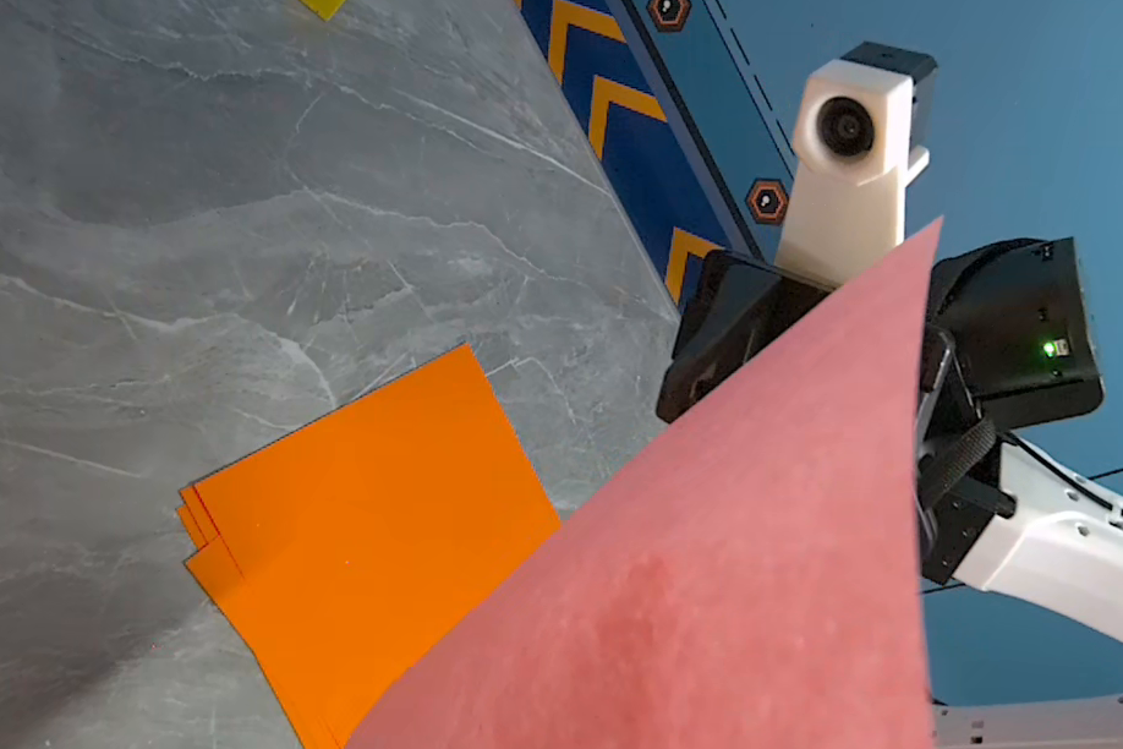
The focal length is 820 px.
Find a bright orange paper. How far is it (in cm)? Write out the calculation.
Position in the image: (365, 529)
Endpoints: (246, 640), (529, 462)
Span in the image = √((529 - 246)² + (640 - 462)²) = 334 px
Actual span ≈ 21.4 cm
Distance = focal length × actual span / span in the image = 820 × 21.4 / 334 = 52.5 cm
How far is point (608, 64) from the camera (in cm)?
83.4
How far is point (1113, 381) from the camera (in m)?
0.713
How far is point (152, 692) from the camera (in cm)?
38.0
